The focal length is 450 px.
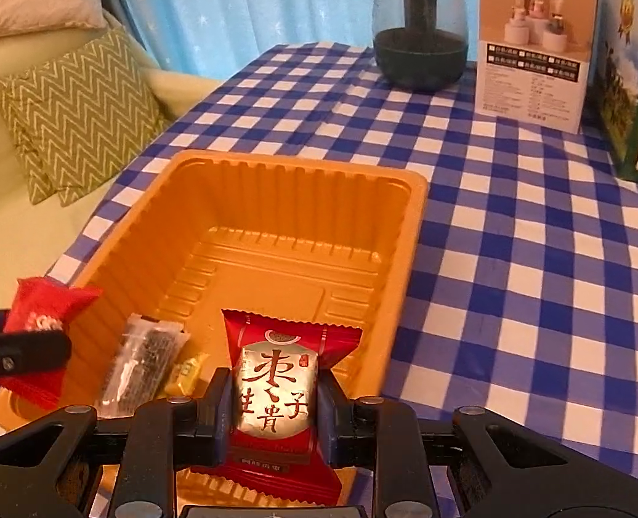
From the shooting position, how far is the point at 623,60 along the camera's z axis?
14.84 inches

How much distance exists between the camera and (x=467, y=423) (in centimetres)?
8.6

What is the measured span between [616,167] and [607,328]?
0.716 ft

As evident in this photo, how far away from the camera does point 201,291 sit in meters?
0.359

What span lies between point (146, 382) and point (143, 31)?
52.09 inches

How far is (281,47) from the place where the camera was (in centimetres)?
74.4

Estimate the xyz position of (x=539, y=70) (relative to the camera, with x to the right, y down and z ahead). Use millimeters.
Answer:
(253, -212, 450)

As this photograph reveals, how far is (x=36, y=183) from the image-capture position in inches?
41.70

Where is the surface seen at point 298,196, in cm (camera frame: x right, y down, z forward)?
(-1.6, -5.0, 36.9)

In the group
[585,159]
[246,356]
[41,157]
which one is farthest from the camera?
[41,157]

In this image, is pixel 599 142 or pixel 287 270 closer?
pixel 287 270

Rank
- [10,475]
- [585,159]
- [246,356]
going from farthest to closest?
[585,159] → [246,356] → [10,475]

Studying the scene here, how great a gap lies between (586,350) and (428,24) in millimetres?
438

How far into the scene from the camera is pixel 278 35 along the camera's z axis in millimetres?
1013

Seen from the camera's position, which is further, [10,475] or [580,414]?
[580,414]

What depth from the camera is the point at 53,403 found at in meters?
0.184

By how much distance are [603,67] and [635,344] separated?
1.167 ft

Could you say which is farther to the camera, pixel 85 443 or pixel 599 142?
pixel 599 142

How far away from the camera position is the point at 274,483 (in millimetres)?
127

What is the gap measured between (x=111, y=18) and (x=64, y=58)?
0.814 ft

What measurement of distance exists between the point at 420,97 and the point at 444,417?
42.3cm

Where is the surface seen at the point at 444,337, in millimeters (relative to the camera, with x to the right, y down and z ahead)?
(88, 54, 310)

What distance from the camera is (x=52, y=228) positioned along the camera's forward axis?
0.991 meters
